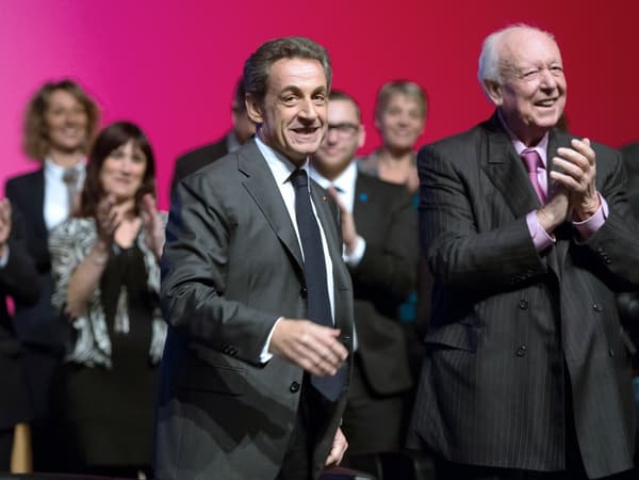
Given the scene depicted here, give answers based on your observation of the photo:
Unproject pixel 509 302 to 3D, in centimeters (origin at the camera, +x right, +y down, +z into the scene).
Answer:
(42, 14, 545)

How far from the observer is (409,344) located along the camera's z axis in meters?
8.54

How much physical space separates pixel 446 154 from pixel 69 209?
362 cm

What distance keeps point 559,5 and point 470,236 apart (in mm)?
6243

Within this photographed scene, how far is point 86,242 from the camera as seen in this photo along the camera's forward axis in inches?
303

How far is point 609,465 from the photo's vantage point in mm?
5352

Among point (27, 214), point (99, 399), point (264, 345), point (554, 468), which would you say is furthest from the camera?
point (27, 214)

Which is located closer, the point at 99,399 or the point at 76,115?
the point at 99,399

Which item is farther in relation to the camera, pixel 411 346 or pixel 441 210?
pixel 411 346

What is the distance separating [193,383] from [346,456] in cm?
290

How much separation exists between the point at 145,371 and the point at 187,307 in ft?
10.5

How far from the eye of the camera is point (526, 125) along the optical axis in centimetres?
559

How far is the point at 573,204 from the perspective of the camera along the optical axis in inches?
208

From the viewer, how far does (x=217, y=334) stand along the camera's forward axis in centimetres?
439

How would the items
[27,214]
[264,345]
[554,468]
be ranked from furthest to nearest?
1. [27,214]
2. [554,468]
3. [264,345]

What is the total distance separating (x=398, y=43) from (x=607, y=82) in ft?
3.45

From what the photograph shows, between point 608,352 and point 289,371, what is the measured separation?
1.05 m

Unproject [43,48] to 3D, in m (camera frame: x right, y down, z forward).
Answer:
(-1.22, -0.85, 10.95)

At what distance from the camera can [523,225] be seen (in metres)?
5.30

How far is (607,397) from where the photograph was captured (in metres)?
5.43

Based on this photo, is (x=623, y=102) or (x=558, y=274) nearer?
(x=558, y=274)

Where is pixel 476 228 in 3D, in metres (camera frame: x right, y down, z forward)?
(0.36, -0.03, 5.59)

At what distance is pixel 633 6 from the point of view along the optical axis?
1170cm
